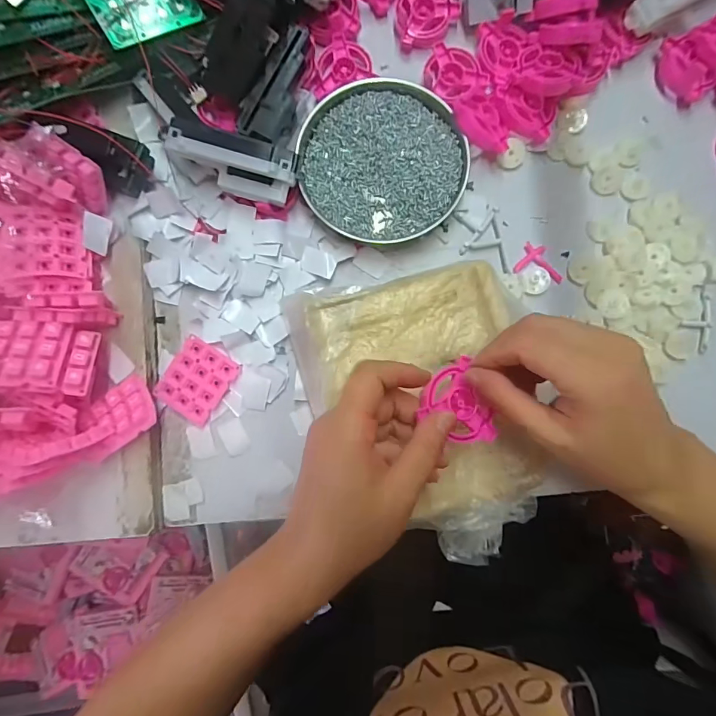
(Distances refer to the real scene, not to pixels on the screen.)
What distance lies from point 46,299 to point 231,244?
13.3cm

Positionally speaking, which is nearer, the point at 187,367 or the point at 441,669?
the point at 441,669

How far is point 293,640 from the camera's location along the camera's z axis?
1.256 ft

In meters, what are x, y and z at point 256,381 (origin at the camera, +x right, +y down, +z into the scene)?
(-0.083, 0.018, 0.347)

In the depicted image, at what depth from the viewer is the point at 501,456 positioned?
31.6cm

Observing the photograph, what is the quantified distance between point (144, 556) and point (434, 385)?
0.95 m

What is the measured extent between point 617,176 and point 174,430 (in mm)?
427

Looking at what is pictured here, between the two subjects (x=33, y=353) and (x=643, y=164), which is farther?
(x=643, y=164)

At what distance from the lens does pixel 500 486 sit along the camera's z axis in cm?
31.1

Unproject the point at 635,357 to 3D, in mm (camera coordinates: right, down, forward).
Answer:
(137, -1, 205)

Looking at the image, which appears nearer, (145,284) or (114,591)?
(145,284)

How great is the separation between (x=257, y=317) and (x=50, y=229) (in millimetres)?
162

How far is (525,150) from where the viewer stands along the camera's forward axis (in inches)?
13.70

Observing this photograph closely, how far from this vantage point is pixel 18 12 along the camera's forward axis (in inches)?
12.11

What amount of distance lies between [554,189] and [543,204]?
0.055 ft

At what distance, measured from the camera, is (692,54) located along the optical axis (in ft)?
1.09

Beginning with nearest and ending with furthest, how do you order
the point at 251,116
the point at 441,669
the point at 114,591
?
the point at 441,669 < the point at 251,116 < the point at 114,591

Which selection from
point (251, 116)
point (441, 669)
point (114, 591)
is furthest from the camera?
point (114, 591)

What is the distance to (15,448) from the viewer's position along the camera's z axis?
0.29 metres

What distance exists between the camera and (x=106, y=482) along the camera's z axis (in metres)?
0.34

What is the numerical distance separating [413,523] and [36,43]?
455mm

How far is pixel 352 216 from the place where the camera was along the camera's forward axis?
1.139 feet

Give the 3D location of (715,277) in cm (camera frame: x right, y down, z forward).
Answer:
(29.4, -6.7, 33.9)
